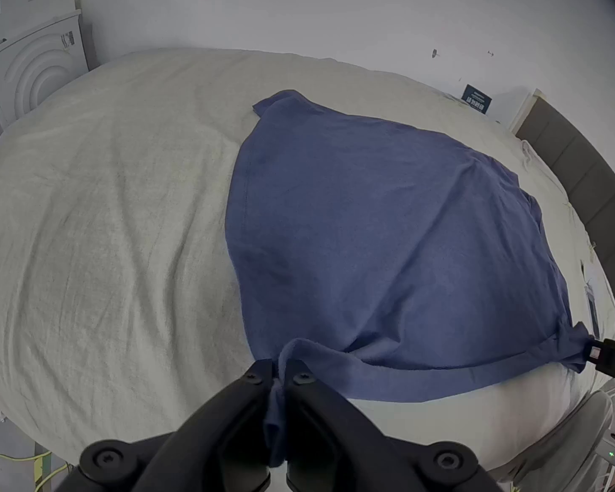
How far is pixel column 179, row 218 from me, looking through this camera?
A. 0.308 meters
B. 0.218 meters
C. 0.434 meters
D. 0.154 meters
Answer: B
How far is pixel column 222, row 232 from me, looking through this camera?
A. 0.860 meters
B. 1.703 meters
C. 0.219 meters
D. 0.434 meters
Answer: C
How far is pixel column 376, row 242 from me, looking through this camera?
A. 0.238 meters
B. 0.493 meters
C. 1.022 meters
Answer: A
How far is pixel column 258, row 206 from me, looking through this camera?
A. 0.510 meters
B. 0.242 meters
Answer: B
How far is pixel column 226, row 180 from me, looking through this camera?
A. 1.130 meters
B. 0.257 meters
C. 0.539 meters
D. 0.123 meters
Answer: B
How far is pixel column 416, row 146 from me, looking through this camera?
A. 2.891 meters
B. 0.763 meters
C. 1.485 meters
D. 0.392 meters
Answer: D
